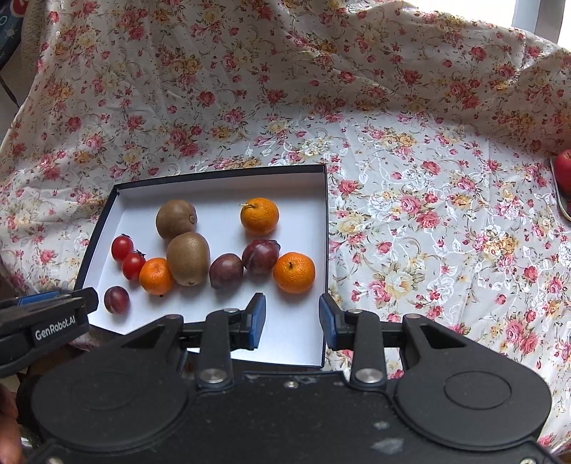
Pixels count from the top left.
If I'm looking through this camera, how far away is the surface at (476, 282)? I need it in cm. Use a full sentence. From the lens, the surface at (476, 282) is about 22.9 centimetres away.
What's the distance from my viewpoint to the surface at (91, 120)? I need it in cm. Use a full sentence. The range from the camera to the surface at (91, 120) is 29.0 centimetres.
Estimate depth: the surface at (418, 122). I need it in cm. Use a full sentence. In this image, the depth of the surface at (418, 122) is roughly 35.5 centimetres.
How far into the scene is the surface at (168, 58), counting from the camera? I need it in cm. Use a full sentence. The distance between the lens and the surface at (168, 58) is 29.6 centimetres.
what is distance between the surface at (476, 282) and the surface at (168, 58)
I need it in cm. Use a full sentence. The direct distance between the surface at (476, 282) and the surface at (168, 58) works out to 49.2 centimetres.
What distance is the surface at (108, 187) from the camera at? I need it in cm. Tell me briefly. The surface at (108, 187) sits 33.6 centimetres from the camera.
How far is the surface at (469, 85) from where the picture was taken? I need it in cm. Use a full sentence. In camera coordinates, the surface at (469, 85) has a depth of 28.6 centimetres.
